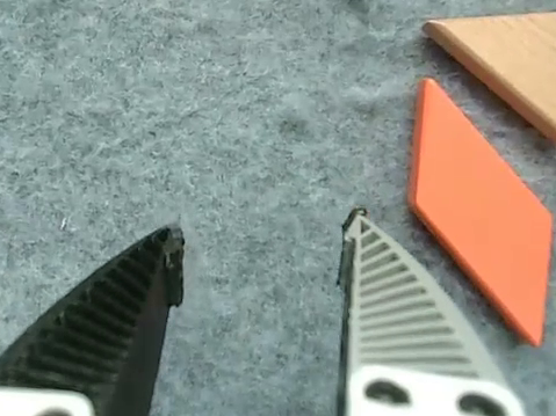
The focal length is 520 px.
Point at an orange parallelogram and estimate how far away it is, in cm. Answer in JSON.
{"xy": [478, 201], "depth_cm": 13.6}
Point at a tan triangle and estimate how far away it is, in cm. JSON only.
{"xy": [514, 61], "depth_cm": 13.5}
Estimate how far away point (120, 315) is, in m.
0.099
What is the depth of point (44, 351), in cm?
8.8
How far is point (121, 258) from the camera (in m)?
0.116
